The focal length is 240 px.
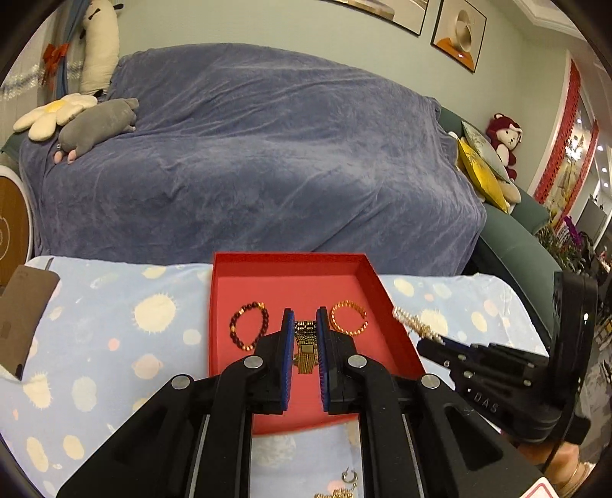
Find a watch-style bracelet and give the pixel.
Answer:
(305,346)

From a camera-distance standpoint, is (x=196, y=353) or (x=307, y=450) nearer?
(x=307, y=450)

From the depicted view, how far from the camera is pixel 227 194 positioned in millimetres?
692

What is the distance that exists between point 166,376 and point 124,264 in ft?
0.695

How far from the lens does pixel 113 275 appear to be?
0.939ft

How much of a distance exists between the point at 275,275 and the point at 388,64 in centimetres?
158.0

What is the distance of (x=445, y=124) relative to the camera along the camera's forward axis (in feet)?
4.124

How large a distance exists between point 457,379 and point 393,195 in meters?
0.805

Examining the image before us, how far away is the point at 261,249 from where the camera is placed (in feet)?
2.599

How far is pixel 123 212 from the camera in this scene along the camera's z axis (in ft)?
2.035

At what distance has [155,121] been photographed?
0.824 metres

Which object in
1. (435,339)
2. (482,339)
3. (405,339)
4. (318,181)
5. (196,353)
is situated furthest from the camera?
(318,181)

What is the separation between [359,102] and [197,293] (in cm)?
120.7

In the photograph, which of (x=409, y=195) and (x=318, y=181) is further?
(x=409, y=195)

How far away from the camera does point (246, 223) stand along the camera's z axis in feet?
2.449

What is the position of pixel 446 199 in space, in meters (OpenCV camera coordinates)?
(0.629, -0.264, 0.923)

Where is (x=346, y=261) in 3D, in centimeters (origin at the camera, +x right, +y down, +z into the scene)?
(6.4, 0.7, 38.7)

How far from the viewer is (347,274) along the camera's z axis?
0.408 metres
